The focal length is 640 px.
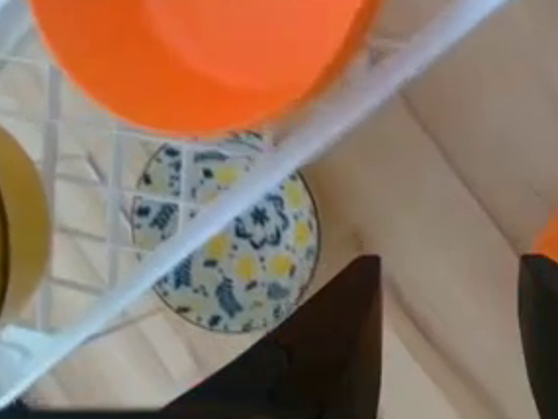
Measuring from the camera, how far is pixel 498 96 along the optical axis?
344mm

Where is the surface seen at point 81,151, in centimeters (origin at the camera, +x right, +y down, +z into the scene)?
(-13.6, -4.1, 47.6)

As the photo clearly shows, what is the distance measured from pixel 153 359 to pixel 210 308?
0.317 feet

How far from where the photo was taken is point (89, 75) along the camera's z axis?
207mm

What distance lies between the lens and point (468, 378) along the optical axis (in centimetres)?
37.9

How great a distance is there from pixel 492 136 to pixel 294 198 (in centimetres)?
12.8

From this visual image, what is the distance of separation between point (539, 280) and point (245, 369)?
0.152 feet

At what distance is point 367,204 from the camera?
0.391 meters

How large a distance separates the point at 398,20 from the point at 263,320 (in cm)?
20.1

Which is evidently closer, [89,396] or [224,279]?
[224,279]

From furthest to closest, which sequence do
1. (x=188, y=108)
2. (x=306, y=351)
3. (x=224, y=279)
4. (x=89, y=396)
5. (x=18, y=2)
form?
(x=89, y=396) > (x=224, y=279) > (x=18, y=2) > (x=188, y=108) > (x=306, y=351)

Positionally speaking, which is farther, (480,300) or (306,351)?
(480,300)

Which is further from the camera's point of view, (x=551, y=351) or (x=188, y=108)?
(x=188, y=108)

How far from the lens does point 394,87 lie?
0.218 m

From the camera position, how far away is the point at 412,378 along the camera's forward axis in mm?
396

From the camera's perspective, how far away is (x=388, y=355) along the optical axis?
401mm

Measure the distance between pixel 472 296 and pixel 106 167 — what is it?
266 millimetres

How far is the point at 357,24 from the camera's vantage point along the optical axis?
0.168 m

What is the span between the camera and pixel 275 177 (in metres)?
0.243

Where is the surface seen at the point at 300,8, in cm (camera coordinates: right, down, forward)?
(0.7, -6.4, 20.0)

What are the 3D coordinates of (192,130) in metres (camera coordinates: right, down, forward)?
(-0.024, -0.023, 0.191)

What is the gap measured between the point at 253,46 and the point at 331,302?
142 millimetres

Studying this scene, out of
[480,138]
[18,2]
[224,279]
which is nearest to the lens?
[18,2]
